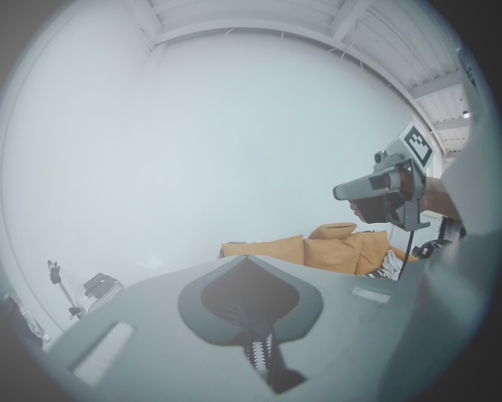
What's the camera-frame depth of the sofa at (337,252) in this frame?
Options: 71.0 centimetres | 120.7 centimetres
71.0 centimetres
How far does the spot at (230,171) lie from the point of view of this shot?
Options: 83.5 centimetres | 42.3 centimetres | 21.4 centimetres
83.5 centimetres
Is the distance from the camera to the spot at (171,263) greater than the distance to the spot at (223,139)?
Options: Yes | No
Yes
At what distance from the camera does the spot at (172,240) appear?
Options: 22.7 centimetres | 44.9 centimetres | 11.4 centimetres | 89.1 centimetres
89.1 centimetres
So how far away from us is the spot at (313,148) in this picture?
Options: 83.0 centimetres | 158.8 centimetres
83.0 centimetres
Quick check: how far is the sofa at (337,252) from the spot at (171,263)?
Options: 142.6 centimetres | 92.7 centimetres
142.6 centimetres
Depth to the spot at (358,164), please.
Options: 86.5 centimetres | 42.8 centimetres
86.5 centimetres
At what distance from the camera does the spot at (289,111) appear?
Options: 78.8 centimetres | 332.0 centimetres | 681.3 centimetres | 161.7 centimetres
78.8 centimetres
